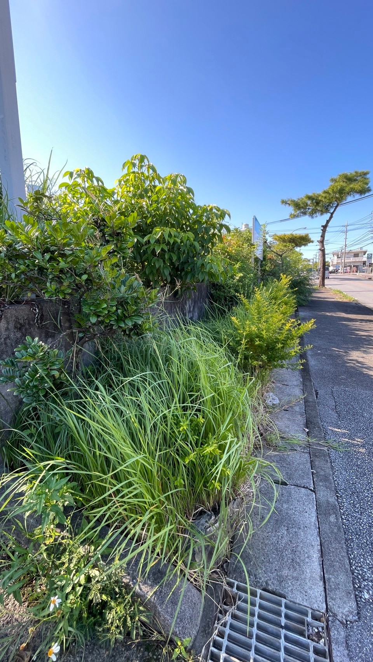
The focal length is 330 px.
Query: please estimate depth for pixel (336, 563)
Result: approx. 1.95 m
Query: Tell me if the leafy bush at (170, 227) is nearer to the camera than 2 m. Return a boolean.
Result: false
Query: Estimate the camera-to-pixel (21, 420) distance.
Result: approx. 2.16 m
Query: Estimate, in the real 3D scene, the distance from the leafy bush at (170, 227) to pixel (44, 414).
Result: approx. 2.03 m
